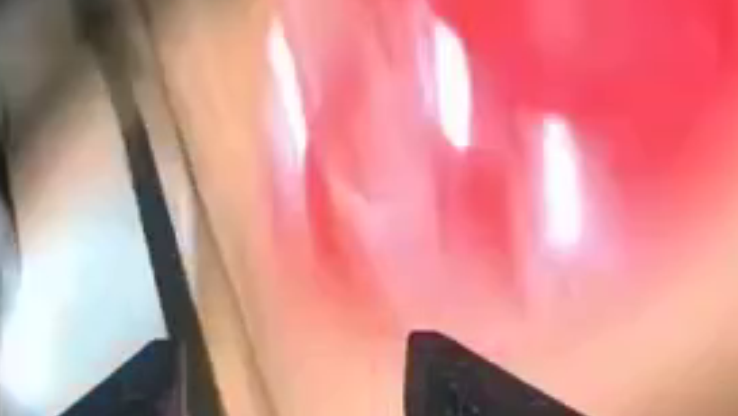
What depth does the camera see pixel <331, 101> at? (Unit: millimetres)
304 mm
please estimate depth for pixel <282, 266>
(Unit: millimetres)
291 mm
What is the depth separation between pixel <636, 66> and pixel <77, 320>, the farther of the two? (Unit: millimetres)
358 mm
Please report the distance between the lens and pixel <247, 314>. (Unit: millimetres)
290 mm
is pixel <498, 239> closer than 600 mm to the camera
yes
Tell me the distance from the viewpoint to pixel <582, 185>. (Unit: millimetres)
236 mm
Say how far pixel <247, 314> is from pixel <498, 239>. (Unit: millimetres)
91 mm
